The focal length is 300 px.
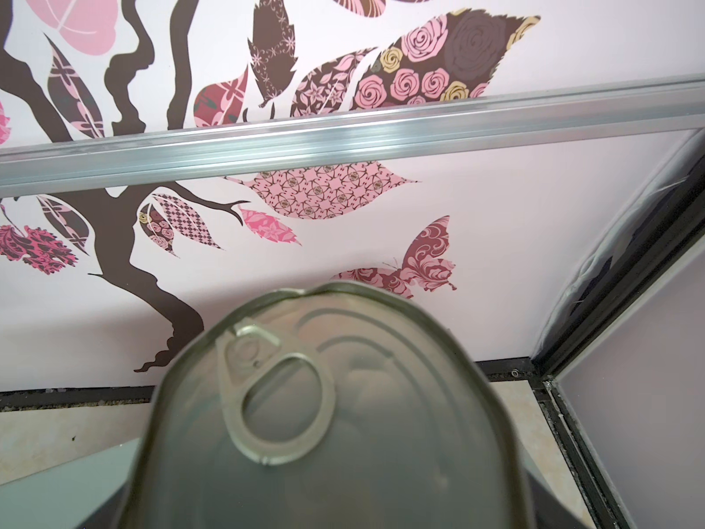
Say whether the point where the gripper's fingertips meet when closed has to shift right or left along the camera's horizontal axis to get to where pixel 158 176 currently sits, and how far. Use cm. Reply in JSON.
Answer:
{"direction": "left", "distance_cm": 15.2}

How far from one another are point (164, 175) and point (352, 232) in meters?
0.203

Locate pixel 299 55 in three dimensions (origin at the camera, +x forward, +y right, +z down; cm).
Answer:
(21.7, -4.1, -14.8)

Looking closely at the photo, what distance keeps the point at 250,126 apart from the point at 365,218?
16.1 cm

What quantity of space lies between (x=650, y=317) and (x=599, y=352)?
10.0 centimetres

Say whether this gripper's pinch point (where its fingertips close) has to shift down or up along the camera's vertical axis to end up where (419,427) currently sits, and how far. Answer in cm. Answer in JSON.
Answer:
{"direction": "up", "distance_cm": 1.6}

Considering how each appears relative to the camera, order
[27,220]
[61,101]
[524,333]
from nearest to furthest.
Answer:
1. [61,101]
2. [27,220]
3. [524,333]

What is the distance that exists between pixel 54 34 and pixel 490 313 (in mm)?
579

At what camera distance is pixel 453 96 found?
0.252 m

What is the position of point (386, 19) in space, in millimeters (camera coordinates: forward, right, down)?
(207, 23, -163)

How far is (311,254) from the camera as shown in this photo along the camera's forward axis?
0.380 metres

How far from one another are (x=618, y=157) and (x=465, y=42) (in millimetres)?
214

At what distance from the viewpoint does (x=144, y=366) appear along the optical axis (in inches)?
20.51

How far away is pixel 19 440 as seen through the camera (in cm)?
46.3

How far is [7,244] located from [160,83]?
29.5 cm

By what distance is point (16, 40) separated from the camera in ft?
0.612

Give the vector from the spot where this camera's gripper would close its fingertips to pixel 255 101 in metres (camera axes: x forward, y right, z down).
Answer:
(0.141, -0.072, -0.174)

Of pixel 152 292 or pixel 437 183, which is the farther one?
pixel 152 292

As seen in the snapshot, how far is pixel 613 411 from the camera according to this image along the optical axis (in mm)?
471

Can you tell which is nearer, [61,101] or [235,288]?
[61,101]

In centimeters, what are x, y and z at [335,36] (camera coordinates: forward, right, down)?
(21.1, -1.4, -15.6)

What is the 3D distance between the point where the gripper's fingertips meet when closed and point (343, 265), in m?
0.307

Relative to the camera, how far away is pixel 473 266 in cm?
42.6

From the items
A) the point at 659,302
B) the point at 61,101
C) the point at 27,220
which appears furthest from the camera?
the point at 659,302

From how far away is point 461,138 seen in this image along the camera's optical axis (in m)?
0.241

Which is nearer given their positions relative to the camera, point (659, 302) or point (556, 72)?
point (556, 72)

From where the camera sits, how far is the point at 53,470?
145 mm
